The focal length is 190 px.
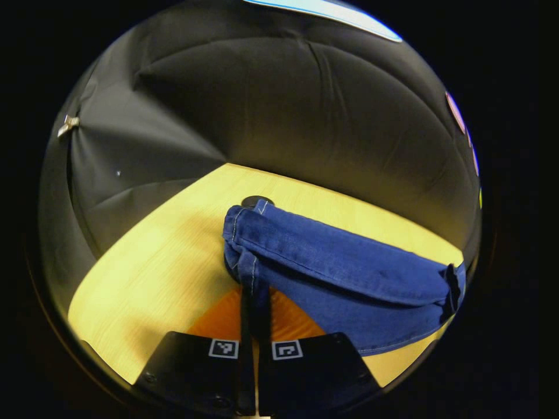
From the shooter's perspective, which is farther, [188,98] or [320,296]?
[188,98]

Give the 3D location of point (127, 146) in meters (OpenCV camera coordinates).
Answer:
(-0.339, -0.167, 0.294)

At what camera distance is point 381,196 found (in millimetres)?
339

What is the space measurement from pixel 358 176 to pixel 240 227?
24.5 cm

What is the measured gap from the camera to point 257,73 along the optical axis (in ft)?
0.659

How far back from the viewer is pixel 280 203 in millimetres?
301

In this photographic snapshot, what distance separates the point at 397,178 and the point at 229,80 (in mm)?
342

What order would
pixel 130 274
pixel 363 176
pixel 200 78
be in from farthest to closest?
1. pixel 363 176
2. pixel 200 78
3. pixel 130 274

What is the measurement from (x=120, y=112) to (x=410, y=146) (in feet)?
1.908

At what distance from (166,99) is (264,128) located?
0.723 feet

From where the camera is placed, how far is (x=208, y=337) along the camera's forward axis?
0.224 ft

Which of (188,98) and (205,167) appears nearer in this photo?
(188,98)

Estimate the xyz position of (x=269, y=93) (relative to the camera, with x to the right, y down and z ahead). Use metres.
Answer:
(-0.010, -0.198, 0.231)

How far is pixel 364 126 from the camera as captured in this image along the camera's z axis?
0.235 metres

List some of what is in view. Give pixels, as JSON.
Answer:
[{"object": "cuffs", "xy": [243, 265]}]

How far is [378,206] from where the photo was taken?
0.364 meters

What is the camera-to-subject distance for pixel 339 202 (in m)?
0.343

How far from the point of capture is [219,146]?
34.7 centimetres
